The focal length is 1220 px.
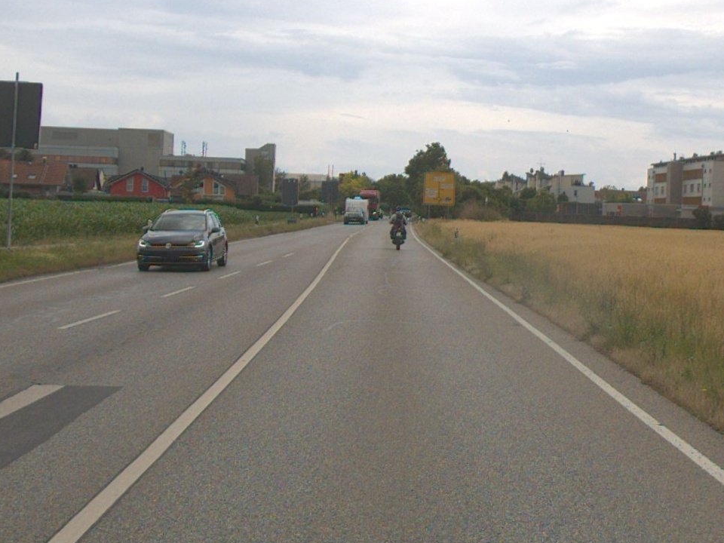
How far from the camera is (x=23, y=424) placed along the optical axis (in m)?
8.86

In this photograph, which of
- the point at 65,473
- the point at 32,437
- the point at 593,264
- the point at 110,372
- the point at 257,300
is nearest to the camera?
the point at 65,473

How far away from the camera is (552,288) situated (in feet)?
82.7

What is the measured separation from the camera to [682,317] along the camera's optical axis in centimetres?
1474

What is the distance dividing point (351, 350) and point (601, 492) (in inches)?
291

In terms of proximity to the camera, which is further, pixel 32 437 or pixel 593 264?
pixel 593 264

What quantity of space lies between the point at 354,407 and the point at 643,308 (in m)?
7.90

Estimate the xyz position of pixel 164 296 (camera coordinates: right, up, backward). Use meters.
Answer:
(-3.62, -0.43, -22.61)

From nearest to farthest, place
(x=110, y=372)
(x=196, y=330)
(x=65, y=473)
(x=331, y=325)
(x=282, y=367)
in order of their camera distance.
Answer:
(x=65, y=473) → (x=110, y=372) → (x=282, y=367) → (x=196, y=330) → (x=331, y=325)

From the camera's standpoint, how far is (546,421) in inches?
370

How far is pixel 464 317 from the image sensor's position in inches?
769

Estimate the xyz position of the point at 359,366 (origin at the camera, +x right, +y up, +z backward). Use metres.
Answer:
(-0.02, -0.93, -12.61)

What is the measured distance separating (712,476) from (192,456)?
326 cm

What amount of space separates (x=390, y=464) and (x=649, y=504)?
66.6 inches

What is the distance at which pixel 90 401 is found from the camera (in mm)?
9942

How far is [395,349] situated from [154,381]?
3.79 m

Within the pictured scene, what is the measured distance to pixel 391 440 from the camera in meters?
8.57

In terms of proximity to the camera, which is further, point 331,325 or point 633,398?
point 331,325

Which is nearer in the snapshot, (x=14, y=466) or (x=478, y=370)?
(x=14, y=466)

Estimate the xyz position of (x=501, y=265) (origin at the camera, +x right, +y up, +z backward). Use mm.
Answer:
(3917, 157, -33942)

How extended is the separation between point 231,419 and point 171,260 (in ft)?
71.7

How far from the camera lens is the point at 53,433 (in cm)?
861

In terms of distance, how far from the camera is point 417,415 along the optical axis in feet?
31.5
